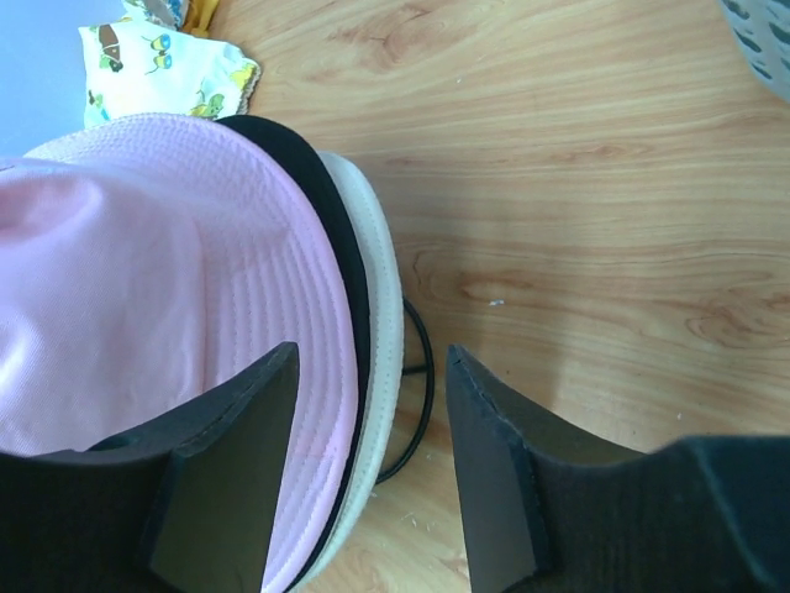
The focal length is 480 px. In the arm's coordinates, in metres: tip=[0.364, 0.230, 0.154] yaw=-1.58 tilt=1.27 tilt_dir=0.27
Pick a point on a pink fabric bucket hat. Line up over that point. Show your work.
Pink fabric bucket hat: at (166, 253)
Where the gripper would land: (556, 390)
Error right in the image ≈ -0.067 m
Error up in the image ≈ 0.040 m
Image right, in the arm's axes = (cos(yaw), sin(yaw)) = (cos(-1.58), sin(-1.58)) = (-0.009, -1.000)
Image up, in the arm's axes = (-sin(yaw), cos(yaw)) = (1.000, -0.009)
Move = error right · image right + error up · image up = -0.067 · (-0.009, -1.000) + 0.040 · (1.000, -0.009) = (0.041, 0.067) m
New position = tip + move = (0.364, 0.230) + (0.041, 0.067) = (0.405, 0.297) m
Length of the move = √(0.041² + 0.067²) = 0.079 m
Lined up already (within 0.02 m)? 0.079 ≥ 0.02, so no
